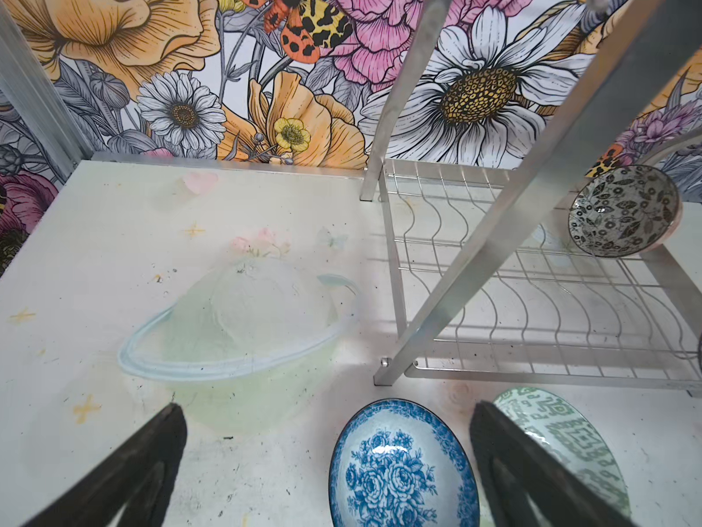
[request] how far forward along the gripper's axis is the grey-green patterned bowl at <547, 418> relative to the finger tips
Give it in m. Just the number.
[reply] 0.127
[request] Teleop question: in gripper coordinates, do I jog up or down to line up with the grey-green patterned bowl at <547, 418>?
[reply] down
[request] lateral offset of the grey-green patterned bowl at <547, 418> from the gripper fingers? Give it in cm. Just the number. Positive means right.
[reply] +21.5
